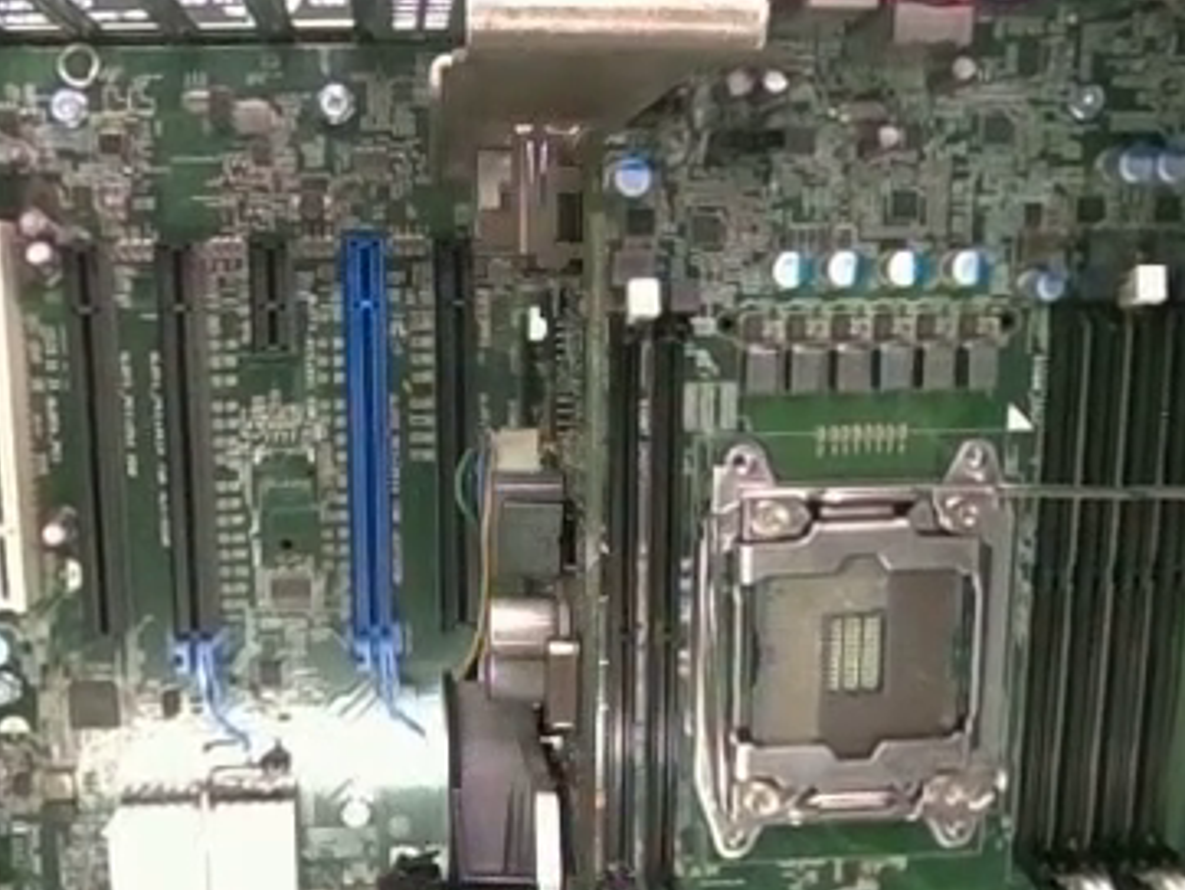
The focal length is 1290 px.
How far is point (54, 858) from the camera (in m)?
0.310
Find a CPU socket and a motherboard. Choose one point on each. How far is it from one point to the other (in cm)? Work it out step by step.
CPU socket: pixel (849, 629), depth ≈ 30.8 cm
Motherboard: pixel (862, 338), depth ≈ 29.8 cm
Difference in the image plane ≈ 6.8 cm
Depth difference = 30.8 − 29.8 = 1.0 cm
Distance = √(difference in the image plane² + depth difference²) = √(6.8² + 1.0²) = 6.9 cm
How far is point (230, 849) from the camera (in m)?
0.308
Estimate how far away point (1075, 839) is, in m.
0.319
